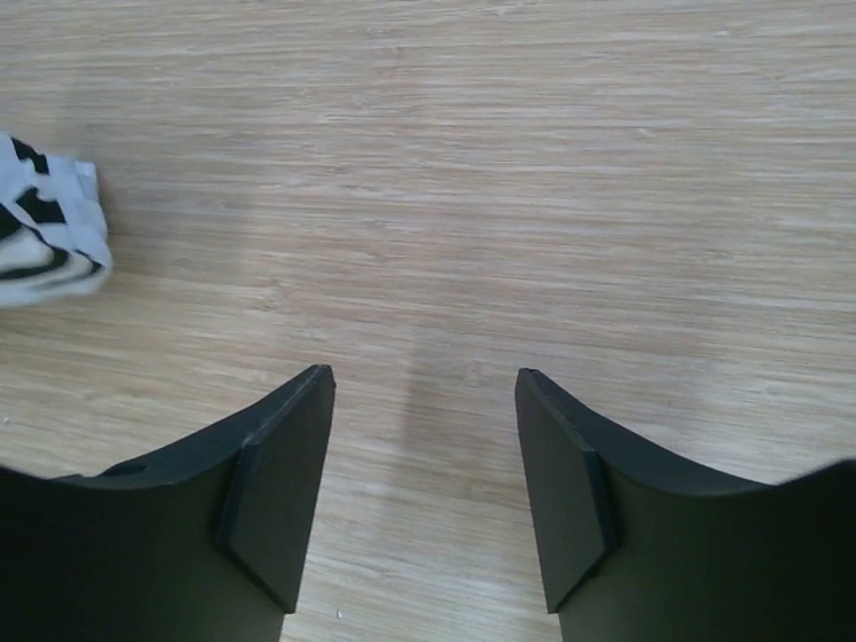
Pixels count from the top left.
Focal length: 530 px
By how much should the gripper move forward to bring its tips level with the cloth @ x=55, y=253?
8.4 cm
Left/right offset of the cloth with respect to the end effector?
left 16.0 cm
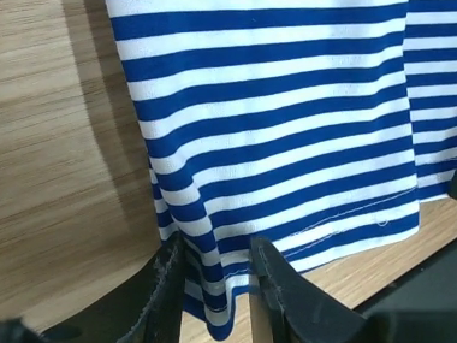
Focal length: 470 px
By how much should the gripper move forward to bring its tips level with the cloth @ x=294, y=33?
5.0 cm
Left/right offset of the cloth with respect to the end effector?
right 2.4 cm
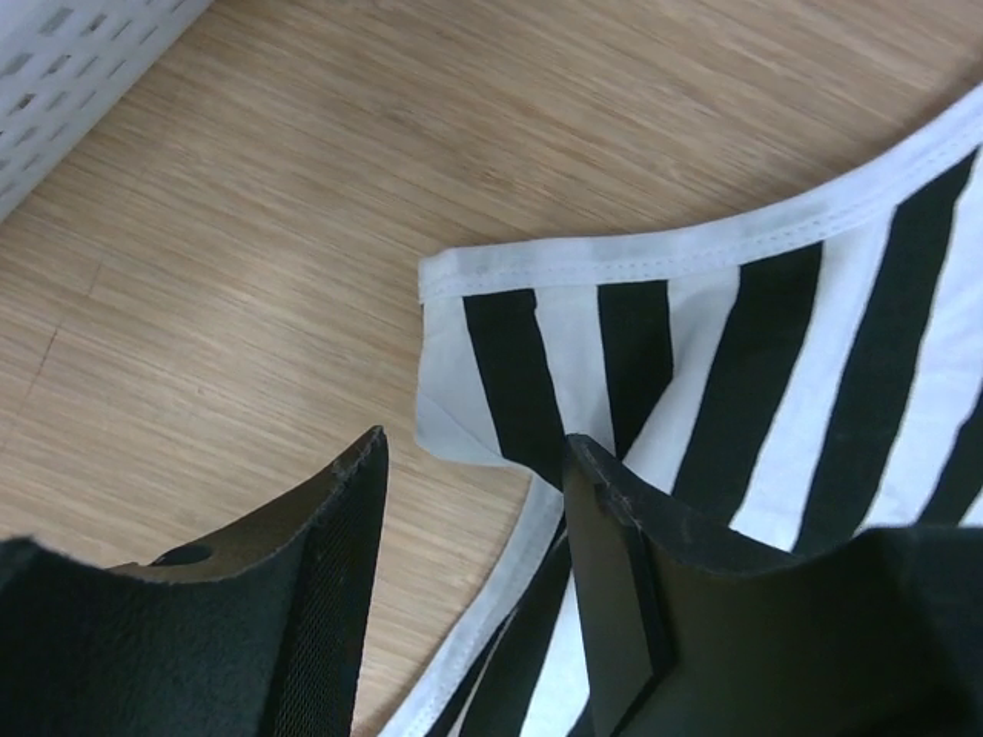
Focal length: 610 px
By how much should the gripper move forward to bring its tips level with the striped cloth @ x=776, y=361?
2.4 cm
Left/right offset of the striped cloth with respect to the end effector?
right 8.1 cm
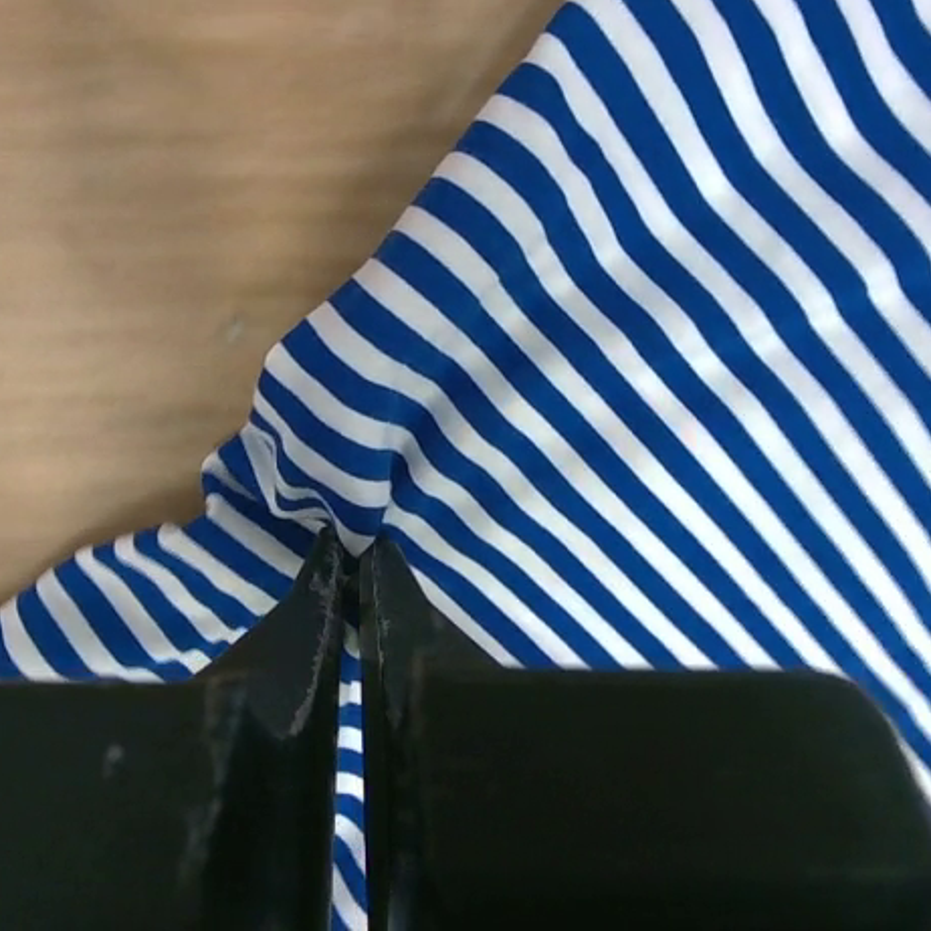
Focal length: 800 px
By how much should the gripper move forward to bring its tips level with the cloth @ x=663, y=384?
1.5 cm
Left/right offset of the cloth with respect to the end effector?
right 5.4 cm
